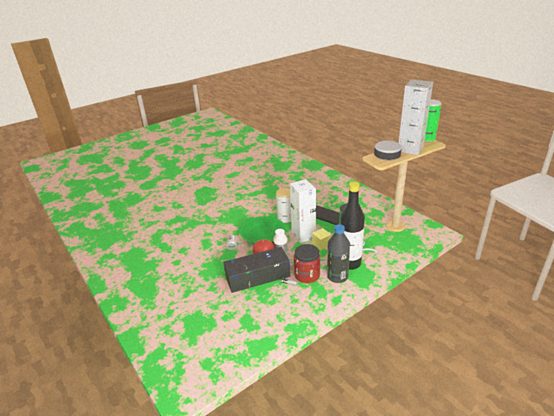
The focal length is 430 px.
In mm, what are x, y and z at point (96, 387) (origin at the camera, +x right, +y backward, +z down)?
(-821, -1960, 815)

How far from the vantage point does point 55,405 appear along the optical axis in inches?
74.47

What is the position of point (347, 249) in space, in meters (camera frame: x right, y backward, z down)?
(0.214, -1.298, 0.124)

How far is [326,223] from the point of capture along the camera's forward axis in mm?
1632

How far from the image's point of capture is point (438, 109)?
4.624ft

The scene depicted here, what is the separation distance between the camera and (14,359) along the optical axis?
2.112 meters

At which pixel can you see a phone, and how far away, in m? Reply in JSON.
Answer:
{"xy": [327, 215], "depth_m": 1.663}

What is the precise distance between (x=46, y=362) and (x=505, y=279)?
96.22 inches

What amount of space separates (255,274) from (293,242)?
25.7cm

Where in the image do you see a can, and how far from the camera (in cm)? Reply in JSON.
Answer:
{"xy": [433, 120], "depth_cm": 142.8}

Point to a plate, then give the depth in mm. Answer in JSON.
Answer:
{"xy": [260, 228], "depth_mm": 1619}

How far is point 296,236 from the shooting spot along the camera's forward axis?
5.111 feet

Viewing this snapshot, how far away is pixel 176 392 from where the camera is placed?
1.066 m

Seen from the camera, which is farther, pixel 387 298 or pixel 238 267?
pixel 387 298

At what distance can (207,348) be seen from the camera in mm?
1174

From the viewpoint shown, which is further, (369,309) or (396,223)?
(369,309)

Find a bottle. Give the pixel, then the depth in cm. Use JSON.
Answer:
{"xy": [354, 225], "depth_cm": 131.2}

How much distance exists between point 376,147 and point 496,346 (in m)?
1.292

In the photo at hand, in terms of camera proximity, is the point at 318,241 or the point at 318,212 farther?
the point at 318,212

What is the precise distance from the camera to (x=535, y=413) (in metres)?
1.759

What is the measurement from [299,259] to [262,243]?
16.9cm
